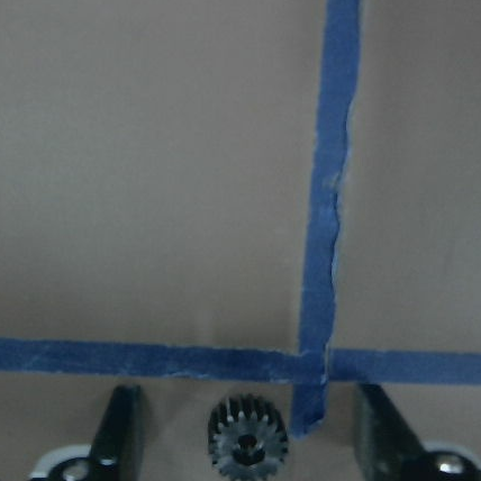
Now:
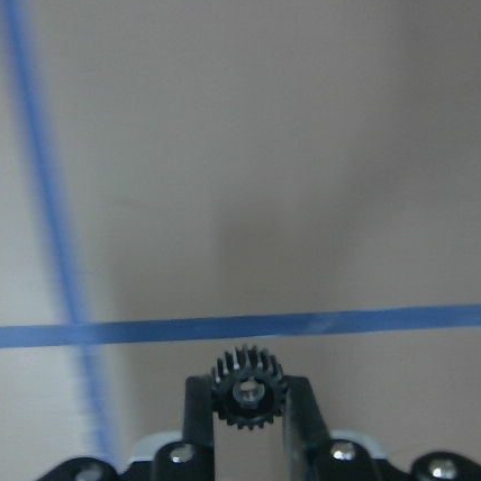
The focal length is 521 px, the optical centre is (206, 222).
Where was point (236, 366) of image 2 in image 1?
moved
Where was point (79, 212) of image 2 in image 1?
out of view
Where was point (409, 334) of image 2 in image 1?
out of view
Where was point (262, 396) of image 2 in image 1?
on the gripper
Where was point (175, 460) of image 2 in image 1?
on the gripper
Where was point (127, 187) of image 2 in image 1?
out of view
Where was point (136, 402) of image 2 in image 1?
out of view
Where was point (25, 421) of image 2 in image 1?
out of view
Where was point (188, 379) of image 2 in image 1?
moved
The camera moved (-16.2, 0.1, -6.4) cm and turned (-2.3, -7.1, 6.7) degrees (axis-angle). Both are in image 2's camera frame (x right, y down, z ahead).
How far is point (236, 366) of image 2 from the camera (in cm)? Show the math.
Same point in image 1: it moved, so can't triangulate
Depth by eye ≈ 14.4 cm
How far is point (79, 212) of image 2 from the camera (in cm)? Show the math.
Same point in image 1: out of view, so can't triangulate
Depth by eye ≈ 22.2 cm
